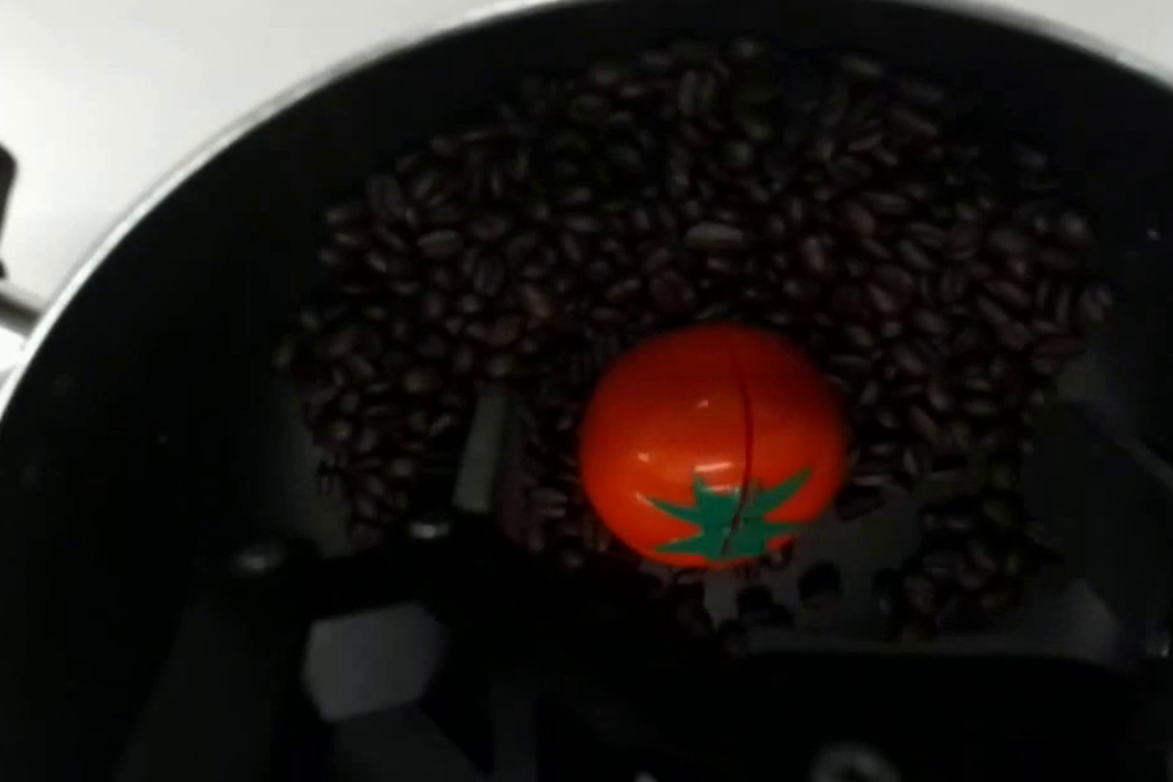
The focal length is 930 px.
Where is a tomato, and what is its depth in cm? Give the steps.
Pixel: (712, 429)
Edge pixels: (584, 489), (835, 401)
Size in pixels = √((835 - 584)² + (489 - 401)²) = 266 px
Actual size ≈ 6.0 cm
Depth = focal length · actual size / size in pixels = 930 · 6.0 / 266 = 21.0 cm
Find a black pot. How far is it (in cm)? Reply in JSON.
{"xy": [101, 414], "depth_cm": 17.7}
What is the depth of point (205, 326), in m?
0.201
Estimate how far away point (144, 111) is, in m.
0.239
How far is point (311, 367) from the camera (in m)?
0.236
